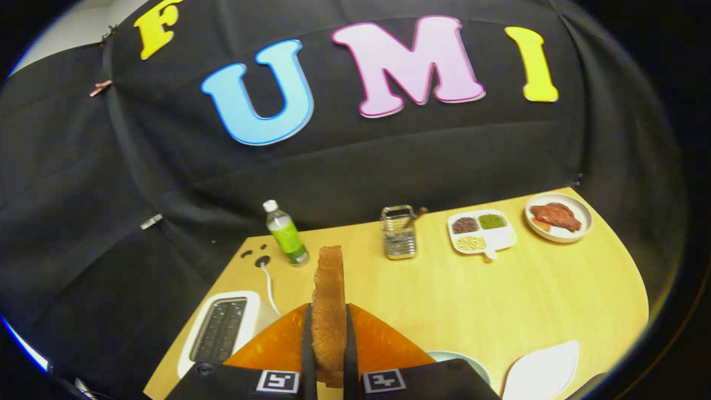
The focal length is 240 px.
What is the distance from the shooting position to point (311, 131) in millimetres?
644

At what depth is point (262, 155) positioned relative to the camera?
69.1cm

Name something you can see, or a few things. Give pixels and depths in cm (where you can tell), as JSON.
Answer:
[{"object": "bread slice", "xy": [329, 312]}, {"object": "little wire metal rack", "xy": [398, 232]}, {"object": "round plate", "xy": [558, 218]}, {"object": "clear bottle", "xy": [286, 233]}, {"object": "white divided dish", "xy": [481, 232], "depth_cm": 52.0}, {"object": "white cable", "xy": [269, 287]}]

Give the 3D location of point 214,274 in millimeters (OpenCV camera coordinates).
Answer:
(-638, 387, 943)

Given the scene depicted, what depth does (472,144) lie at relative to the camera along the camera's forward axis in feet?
2.031

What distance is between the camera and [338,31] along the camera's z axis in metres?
0.485

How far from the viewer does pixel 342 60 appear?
0.532 m

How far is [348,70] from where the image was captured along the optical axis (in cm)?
54.7

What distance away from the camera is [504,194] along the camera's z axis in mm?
682

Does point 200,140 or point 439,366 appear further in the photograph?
point 200,140

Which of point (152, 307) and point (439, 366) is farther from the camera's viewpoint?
point (152, 307)

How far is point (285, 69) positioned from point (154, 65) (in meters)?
0.539

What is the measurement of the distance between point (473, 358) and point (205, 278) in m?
1.110

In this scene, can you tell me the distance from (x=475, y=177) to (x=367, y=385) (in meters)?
0.717

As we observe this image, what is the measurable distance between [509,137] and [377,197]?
1.496 feet

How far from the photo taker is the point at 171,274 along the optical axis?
30.28 inches

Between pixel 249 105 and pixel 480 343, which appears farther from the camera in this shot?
pixel 249 105

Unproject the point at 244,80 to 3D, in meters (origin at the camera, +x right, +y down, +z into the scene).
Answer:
(-0.303, -0.394, 0.564)
